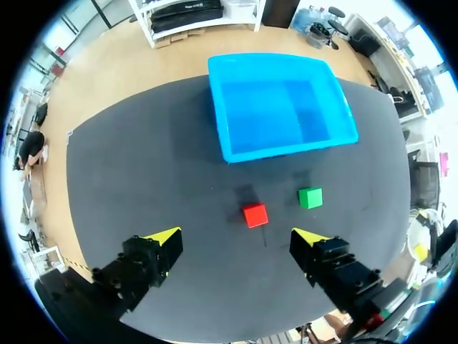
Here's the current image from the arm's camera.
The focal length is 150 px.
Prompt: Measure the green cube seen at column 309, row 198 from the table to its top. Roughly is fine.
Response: 30mm.

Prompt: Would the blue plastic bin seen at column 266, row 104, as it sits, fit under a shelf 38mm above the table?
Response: No.

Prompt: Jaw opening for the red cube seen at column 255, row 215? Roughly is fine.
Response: 33mm.

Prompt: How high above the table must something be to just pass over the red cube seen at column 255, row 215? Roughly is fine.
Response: 27mm.

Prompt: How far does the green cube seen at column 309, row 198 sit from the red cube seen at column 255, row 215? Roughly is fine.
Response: 90mm.

